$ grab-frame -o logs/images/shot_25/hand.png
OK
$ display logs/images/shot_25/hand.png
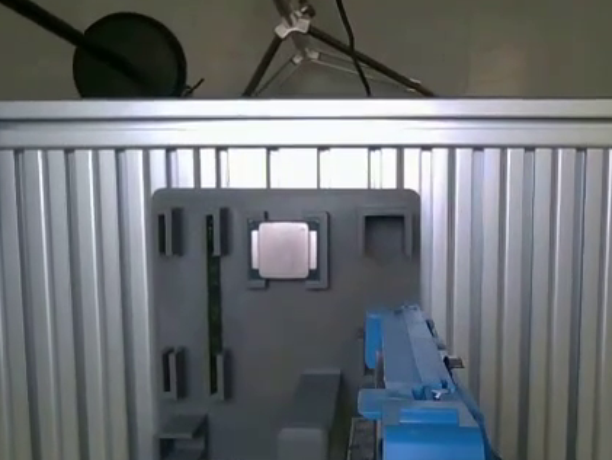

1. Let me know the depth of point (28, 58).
It's roughly 132.5 centimeters from the lens.
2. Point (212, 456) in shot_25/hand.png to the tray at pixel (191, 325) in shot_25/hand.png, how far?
It's about 10.5 centimeters.
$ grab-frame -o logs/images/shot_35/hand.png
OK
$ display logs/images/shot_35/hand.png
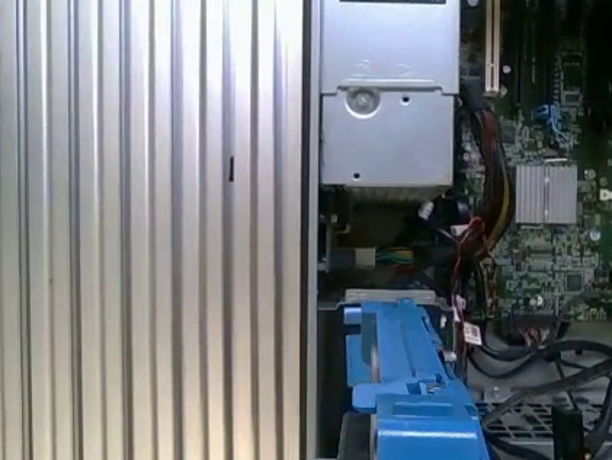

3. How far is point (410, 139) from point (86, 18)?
Roughly 33.2 centimeters in a straight line.
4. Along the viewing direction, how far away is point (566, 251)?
Looks like 41.3 centimeters.
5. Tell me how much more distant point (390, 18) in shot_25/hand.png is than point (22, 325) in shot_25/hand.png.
Point (390, 18) in shot_25/hand.png is 76.3 centimeters farther back.
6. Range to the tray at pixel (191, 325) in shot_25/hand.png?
I'd say 44.8 centimeters.
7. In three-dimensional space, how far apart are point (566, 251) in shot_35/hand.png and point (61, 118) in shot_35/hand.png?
Roughly 41.3 centimeters in a straight line.
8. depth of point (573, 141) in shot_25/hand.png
Estimated at 42.8 centimeters.
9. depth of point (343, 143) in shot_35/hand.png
Roughly 28.4 centimeters.
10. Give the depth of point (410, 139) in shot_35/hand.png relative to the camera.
Close to 28.1 centimeters.
